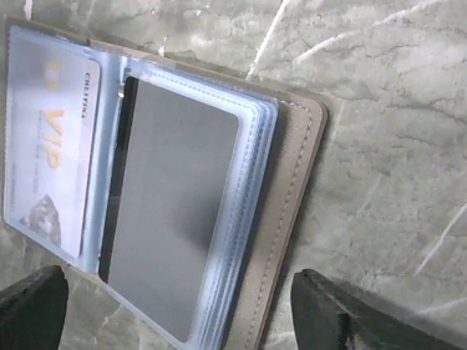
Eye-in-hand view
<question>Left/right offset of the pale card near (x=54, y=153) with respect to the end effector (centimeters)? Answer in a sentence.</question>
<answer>The lateral move that lines the hand up with the pale card near (x=54, y=153) is 5.9 centimeters to the left.</answer>
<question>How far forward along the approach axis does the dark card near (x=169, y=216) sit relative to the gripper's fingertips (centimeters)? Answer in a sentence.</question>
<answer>Counting only the direction the gripper points, the dark card near (x=169, y=216) is ahead of the jaw tips by 2.9 centimeters.</answer>
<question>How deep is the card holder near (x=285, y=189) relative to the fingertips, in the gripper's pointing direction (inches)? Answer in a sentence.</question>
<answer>The remaining forward travel before the fingers are even with the card holder near (x=285, y=189) is 0.9 inches.</answer>
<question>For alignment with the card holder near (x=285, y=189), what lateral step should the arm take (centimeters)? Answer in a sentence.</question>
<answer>Measured left/right from the fingertips, the card holder near (x=285, y=189) sits 3.1 centimeters to the right.</answer>
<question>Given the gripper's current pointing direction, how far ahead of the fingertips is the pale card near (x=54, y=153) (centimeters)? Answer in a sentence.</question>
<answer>The axial distance from the jaws to the pale card near (x=54, y=153) is 7.2 centimeters.</answer>
